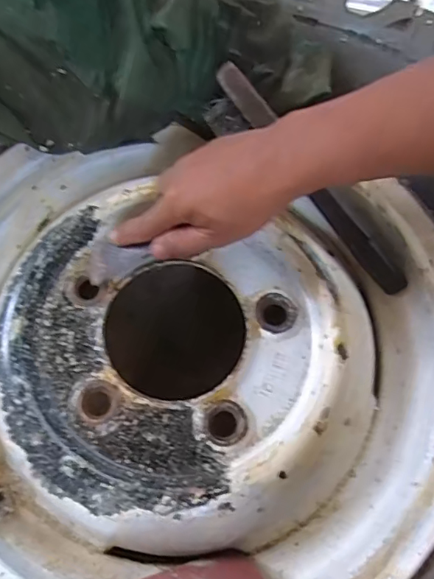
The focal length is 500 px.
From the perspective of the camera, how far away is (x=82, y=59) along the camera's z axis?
41.4 cm

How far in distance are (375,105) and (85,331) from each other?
0.264 metres

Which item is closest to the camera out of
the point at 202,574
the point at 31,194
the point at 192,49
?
the point at 202,574

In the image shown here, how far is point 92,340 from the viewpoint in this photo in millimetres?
400

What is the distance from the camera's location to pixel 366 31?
463mm

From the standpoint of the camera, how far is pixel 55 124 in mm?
430

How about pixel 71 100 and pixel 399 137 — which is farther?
pixel 71 100

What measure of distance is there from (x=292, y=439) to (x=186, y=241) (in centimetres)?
16.0

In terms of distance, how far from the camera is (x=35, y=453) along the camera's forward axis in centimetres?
35.4

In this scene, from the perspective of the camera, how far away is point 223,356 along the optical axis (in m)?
0.597

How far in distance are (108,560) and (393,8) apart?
53.4 cm

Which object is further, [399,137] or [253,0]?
[253,0]

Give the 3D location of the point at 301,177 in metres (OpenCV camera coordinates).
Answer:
(0.053, -0.070, 0.322)

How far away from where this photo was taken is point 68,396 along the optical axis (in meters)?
0.382

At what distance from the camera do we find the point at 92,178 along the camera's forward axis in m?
0.484

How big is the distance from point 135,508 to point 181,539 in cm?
4.1

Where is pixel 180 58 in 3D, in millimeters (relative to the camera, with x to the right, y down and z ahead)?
(-31, -194, 420)

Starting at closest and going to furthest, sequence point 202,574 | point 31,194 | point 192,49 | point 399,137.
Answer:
point 399,137 < point 202,574 < point 192,49 < point 31,194

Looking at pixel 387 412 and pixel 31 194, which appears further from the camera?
pixel 31 194

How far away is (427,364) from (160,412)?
20.6 centimetres

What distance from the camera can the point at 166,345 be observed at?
581mm

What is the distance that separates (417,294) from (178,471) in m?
0.233

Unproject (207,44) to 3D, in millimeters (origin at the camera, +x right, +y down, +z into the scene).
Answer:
(-9, -207, 424)
